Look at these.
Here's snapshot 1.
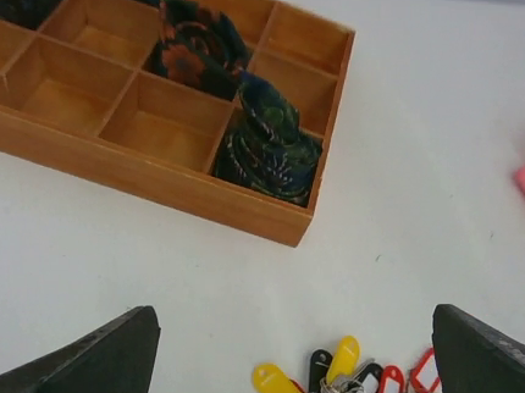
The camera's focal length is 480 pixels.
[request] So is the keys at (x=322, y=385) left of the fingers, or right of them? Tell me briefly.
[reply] Right, as far as I can tell.
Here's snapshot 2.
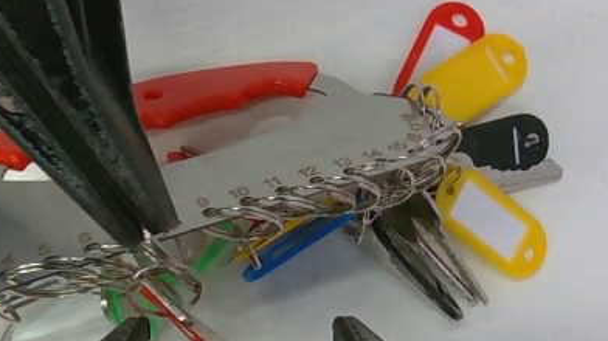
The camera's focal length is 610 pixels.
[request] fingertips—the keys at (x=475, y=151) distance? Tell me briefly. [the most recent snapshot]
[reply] Looks like 11.1 cm.
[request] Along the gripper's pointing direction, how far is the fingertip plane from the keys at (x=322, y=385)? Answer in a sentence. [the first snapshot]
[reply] I'd say 6.5 cm.
